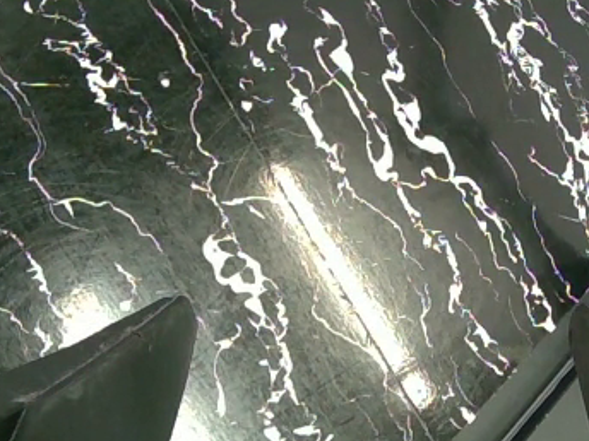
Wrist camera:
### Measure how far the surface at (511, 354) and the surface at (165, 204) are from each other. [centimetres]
About 26.8 centimetres apart.

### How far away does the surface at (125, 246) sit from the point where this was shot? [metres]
Depth: 0.364 metres.

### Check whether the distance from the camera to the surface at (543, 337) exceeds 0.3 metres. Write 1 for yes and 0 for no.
1

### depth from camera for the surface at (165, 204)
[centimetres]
Looks like 37.7 centimetres.

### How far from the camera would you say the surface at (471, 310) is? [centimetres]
I'd say 46.1 centimetres.

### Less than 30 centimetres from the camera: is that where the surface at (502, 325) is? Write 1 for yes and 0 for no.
0

